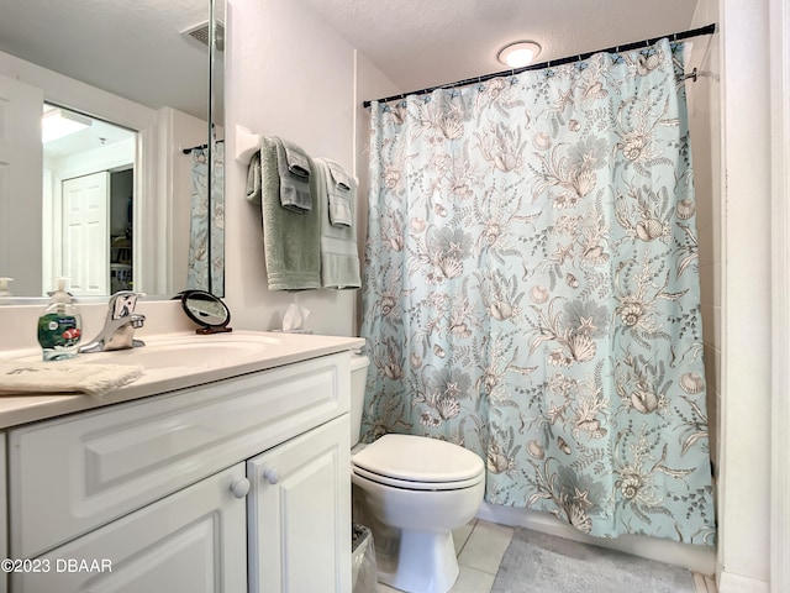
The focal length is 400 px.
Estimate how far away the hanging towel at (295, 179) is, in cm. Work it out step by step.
Edges: (289, 142), (296, 211)
Physical span ≈ 24.5 cm
Span in the image = sqrt((296 - 289)^2 + (211 - 142)^2) = 69 px
Depth = focal length * physical span / span in the image = 400 * 24.5 / 69 = 142.0 cm
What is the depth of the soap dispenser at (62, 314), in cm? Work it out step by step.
Edges: (60, 278), (60, 360)
Physical span ≈ 16.4 cm
Span in the image = 360 - 278 = 82 px
Depth = focal length * physical span / span in the image = 400 * 16.4 / 82 = 80.0 cm
